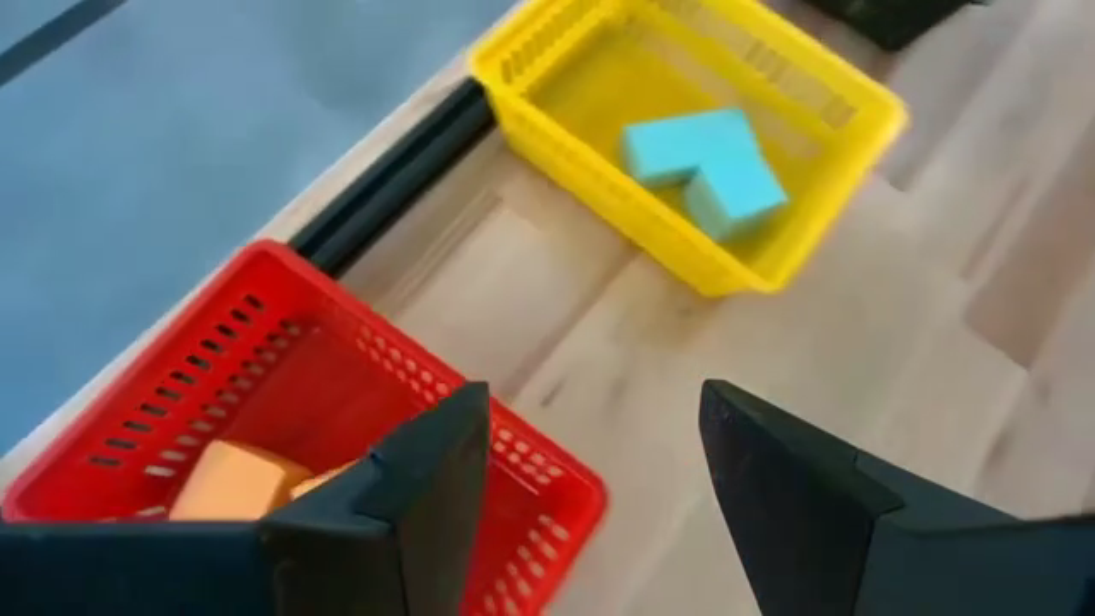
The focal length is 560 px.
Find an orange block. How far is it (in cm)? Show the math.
Pixel: (242, 481)
Opposite edges: (187, 480), (301, 480)
Size in pixels = 301 − 187 = 114 px
Physical size ≈ 3.9 cm
Depth = focal length × physical size / size in pixels = 560 × 3.9 / 114 = 19.2 cm
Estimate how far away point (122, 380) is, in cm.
17.6
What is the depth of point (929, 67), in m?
0.312
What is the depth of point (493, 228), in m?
0.264
